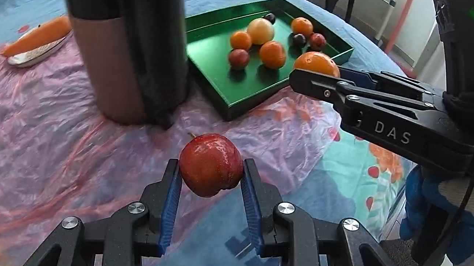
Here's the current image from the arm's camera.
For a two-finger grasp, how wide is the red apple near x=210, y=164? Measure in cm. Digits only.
3.2
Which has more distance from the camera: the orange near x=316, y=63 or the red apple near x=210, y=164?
orange
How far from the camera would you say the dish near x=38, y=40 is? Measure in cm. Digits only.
36.7
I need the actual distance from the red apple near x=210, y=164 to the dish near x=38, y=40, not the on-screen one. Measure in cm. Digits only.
48.8
